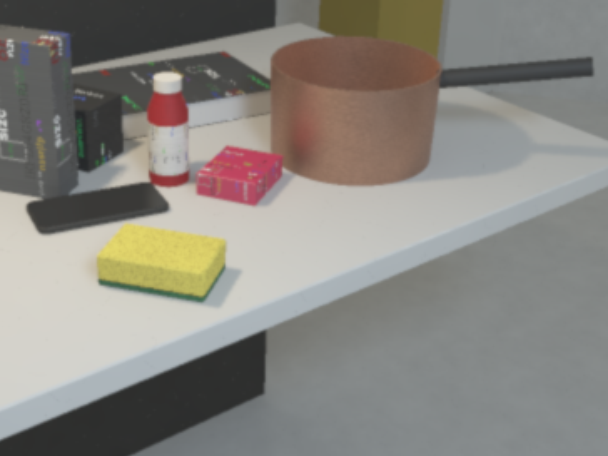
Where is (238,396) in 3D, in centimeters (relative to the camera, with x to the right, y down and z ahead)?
(-13.8, 35.1, 209.6)

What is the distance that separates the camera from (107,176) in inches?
44.45

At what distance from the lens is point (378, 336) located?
2358 mm

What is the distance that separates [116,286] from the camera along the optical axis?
0.918m

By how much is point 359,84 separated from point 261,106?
13.4 centimetres

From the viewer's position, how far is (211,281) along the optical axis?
915 millimetres

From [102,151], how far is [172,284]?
1.001 feet

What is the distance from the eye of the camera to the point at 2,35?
1.007 m

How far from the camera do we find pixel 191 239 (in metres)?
0.940

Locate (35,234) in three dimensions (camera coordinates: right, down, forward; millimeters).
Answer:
(-270, 7, 1002)

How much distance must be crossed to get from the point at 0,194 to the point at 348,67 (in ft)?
1.515

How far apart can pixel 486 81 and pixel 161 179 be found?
15.17 inches

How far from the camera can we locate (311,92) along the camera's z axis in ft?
3.582

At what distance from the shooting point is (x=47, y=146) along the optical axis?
1040 mm

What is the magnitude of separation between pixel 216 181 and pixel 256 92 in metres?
0.252

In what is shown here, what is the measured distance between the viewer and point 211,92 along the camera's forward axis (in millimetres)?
1283

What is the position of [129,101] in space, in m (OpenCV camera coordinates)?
(-0.220, -0.160, 1.246)
